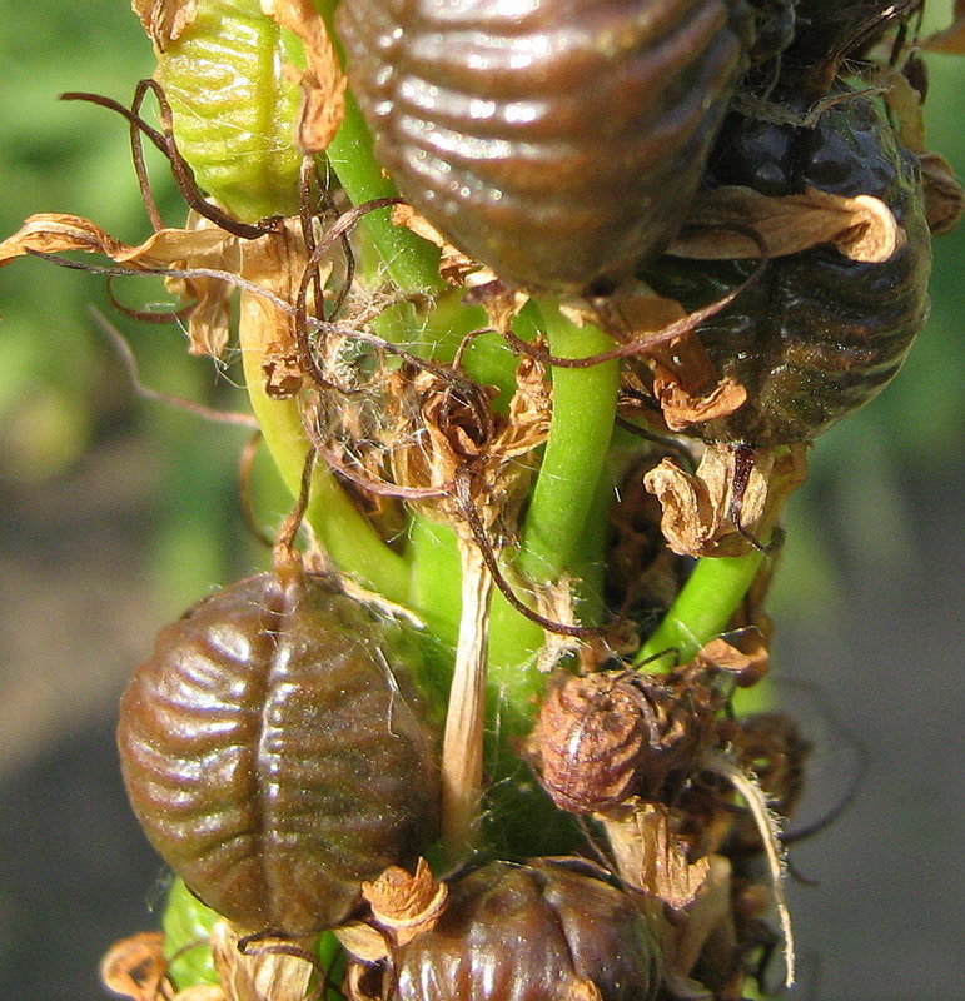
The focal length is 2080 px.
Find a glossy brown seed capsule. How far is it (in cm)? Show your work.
Position in the image: (280, 752)
Edge pixels: (255, 577), (306, 932)
Apparent size = √((306 − 255)² + (932 − 577)²) = 359 px
True size ≈ 1.1 cm
Distance = focal length × true size ÷ apparent size = 2080 × 1.1 ÷ 359 = 6.4 cm
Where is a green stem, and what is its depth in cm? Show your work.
Position in the image: (324, 488)
Edge pixels: (239, 330), (394, 601)
Apparent size = √((394 − 239)² + (601 − 330)²) = 312 px
True size ≈ 1.0 cm
Distance = focal length × true size ÷ apparent size = 2080 × 1.0 ÷ 312 = 6.7 cm
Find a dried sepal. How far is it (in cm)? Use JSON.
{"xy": [786, 225], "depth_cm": 5.4}
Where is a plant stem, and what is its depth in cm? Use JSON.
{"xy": [467, 710], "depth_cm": 6.3}
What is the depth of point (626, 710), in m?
0.063
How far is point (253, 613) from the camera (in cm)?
6.2
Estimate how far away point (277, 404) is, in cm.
6.6
